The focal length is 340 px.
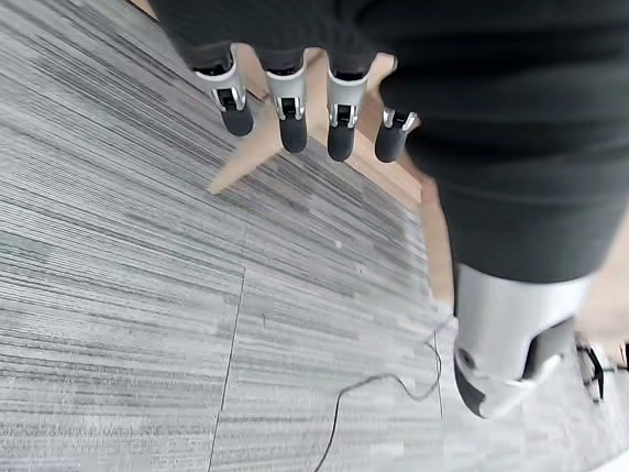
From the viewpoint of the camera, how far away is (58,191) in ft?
1.754

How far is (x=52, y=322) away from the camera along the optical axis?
0.490 metres

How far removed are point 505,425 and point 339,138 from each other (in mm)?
1850

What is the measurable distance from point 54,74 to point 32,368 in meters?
0.461

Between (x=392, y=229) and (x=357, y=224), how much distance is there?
0.706ft

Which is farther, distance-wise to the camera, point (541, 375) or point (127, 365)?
point (127, 365)

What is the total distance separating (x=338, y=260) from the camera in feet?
3.264

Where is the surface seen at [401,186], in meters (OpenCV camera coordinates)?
(0.333, -0.190, 1.302)

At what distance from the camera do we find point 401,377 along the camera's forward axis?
1070 mm

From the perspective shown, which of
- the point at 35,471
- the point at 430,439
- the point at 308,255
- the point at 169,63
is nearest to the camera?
the point at 35,471

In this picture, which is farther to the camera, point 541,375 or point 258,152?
point 258,152

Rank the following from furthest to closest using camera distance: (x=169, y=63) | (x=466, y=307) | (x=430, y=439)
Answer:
(x=430, y=439), (x=169, y=63), (x=466, y=307)

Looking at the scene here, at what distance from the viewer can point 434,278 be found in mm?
1288

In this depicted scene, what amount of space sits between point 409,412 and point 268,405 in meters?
0.553

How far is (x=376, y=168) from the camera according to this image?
1207 mm

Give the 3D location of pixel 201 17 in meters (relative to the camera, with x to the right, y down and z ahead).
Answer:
(-0.022, -0.042, 0.067)

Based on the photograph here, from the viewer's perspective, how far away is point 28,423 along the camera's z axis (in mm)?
445

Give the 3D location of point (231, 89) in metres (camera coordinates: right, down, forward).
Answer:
(-0.033, -0.058, 0.138)

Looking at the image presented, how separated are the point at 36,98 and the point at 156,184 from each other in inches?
8.31

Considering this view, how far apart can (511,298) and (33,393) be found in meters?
0.608

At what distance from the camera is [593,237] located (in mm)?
49

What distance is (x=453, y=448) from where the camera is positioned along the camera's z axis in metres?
1.178

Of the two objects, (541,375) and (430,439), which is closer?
(541,375)
